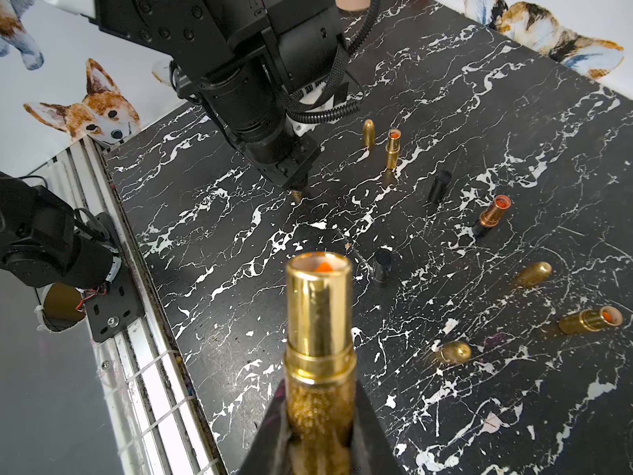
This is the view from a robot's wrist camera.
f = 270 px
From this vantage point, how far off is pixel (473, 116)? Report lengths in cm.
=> 41.0 centimeters
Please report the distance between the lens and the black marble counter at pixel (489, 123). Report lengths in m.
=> 0.401 meters
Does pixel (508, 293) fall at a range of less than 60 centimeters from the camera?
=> Yep
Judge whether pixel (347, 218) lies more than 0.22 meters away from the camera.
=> Yep
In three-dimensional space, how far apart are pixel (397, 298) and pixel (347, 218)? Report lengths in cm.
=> 12.4 centimeters
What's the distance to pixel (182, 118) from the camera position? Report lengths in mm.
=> 531 millimeters
